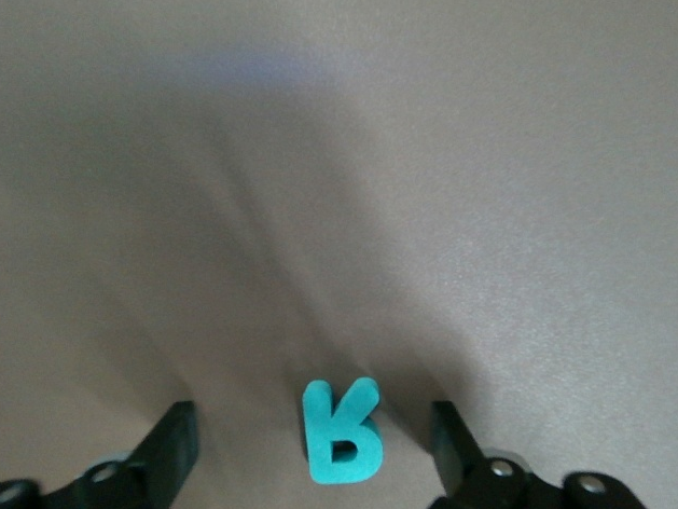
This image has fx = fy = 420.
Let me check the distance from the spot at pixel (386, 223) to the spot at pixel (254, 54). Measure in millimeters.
~72 millimetres
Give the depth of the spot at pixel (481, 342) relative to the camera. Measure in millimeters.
~142 millimetres
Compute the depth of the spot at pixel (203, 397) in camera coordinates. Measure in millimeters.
~148 millimetres
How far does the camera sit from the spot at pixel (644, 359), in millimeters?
~140 millimetres
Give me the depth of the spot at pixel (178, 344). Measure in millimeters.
~148 millimetres
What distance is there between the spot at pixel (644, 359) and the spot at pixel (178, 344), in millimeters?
~161 millimetres
